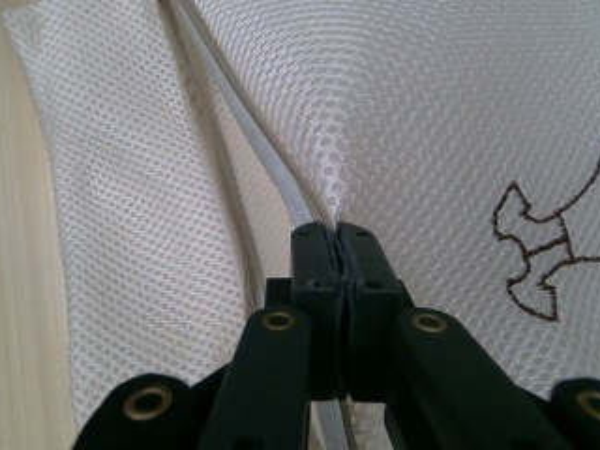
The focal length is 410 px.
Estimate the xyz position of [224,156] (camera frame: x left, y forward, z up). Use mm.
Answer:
(31, 164, 28)

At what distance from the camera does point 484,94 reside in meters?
0.143

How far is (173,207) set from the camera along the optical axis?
15.7 cm

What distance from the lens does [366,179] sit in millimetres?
123

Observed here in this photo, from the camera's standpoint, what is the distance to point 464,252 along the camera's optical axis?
0.124 meters

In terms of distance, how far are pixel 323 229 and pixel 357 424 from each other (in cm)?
4.8

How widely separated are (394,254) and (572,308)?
0.180ft

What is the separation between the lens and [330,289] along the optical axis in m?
0.077

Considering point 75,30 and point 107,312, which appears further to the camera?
point 75,30

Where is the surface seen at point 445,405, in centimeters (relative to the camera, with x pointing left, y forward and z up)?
(-1.9, 5.3, -2.3)

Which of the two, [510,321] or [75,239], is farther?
[75,239]

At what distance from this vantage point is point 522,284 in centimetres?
12.4

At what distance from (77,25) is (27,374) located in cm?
15.3

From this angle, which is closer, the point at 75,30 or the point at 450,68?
the point at 450,68

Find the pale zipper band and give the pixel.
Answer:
(263, 149)

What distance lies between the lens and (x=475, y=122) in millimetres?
137

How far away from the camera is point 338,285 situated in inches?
3.17

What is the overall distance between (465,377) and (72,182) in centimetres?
16.1
